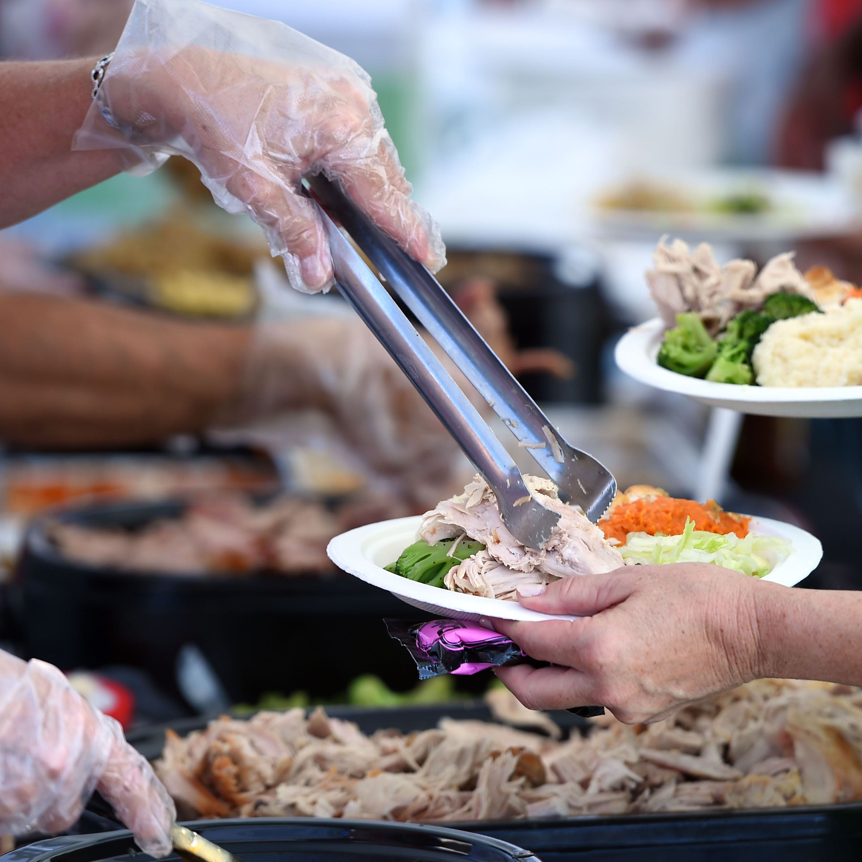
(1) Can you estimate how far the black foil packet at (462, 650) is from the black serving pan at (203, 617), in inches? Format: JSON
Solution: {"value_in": 23.0}
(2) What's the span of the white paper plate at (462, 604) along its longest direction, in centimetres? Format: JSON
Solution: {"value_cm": 25.7}
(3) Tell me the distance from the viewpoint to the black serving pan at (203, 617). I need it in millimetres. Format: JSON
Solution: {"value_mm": 1397}
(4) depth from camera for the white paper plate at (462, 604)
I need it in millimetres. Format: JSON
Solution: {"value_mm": 868}
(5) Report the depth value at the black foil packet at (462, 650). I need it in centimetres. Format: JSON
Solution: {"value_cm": 87.6}
